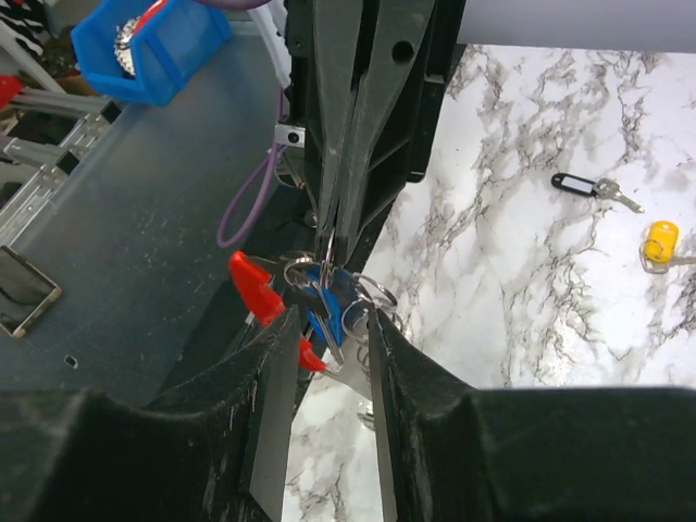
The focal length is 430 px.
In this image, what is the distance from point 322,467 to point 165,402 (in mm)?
339

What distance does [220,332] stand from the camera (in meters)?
0.47

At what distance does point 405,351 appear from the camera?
0.10 metres

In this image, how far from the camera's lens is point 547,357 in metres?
0.37

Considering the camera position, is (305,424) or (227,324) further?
(227,324)

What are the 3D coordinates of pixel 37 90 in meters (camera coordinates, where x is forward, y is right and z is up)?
(0.810, -0.602, 0.331)

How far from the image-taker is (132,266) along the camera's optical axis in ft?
1.80

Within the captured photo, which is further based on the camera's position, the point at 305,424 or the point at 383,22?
the point at 305,424

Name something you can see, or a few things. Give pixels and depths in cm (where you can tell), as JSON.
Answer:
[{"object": "yellow-tagged key", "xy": [658, 241], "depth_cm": 39.2}, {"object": "dark-tagged key", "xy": [588, 187], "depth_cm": 44.3}, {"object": "blue tag", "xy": [334, 322]}]

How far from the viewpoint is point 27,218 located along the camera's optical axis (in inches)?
25.86

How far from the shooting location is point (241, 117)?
0.64m

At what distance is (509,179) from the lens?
0.48m

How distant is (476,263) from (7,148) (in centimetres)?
80.1

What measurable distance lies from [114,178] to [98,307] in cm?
22.5

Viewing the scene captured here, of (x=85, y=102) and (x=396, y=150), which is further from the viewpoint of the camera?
(x=85, y=102)

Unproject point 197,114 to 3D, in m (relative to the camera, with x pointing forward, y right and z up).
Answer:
(0.675, -0.244, 0.236)

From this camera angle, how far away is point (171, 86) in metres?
0.70

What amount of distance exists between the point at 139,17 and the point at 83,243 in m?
0.42
